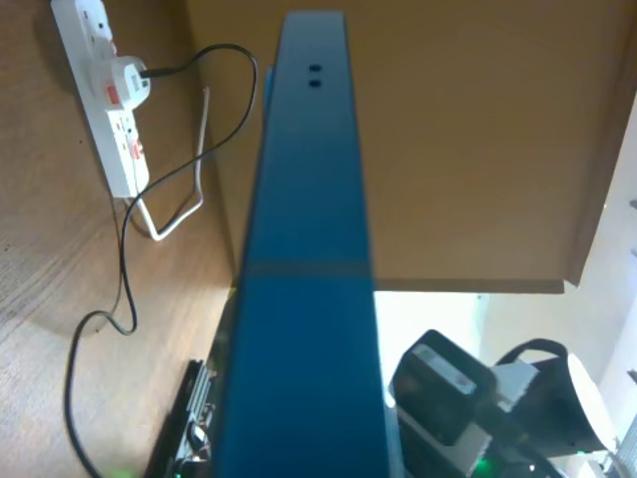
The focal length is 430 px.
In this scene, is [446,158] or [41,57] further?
[446,158]

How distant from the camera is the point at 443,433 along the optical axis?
211mm

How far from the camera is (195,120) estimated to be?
0.79m

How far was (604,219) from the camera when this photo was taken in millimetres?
2614

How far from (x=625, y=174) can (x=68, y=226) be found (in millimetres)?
2911

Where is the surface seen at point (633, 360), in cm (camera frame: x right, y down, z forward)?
(214.8, 82.8, 290.7)

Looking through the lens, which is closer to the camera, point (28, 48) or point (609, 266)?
point (28, 48)

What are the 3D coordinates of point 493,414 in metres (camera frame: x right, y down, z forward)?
(0.079, 0.080, 0.194)

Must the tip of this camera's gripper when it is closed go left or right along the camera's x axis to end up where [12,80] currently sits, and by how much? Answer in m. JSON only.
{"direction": "left", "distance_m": 0.249}

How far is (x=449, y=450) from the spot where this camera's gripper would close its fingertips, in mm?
154

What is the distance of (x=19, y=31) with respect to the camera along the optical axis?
357mm

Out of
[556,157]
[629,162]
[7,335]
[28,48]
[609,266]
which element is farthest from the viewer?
[609,266]

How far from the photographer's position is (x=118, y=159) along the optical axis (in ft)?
1.55

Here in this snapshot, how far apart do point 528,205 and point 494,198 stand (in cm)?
7.4

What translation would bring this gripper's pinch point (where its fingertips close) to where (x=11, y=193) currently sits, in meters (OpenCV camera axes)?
(-0.245, -0.071, 0.247)

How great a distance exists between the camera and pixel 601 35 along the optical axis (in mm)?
731

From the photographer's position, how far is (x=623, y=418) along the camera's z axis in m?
3.02

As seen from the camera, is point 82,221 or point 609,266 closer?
point 82,221

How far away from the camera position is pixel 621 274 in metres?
2.77

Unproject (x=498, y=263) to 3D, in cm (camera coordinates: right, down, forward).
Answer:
(40.6, 5.6, 97.1)

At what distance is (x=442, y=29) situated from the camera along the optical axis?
2.437 ft

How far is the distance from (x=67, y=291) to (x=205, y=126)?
0.49 m

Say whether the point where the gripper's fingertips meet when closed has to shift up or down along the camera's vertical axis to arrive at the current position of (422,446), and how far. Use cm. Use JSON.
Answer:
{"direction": "down", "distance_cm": 7.3}

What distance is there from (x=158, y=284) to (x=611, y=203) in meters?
2.79

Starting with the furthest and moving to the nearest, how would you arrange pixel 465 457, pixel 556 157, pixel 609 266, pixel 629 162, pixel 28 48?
pixel 609 266
pixel 629 162
pixel 556 157
pixel 28 48
pixel 465 457

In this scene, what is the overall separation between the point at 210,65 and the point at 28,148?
51.1 cm

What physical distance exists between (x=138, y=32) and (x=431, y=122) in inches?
20.59
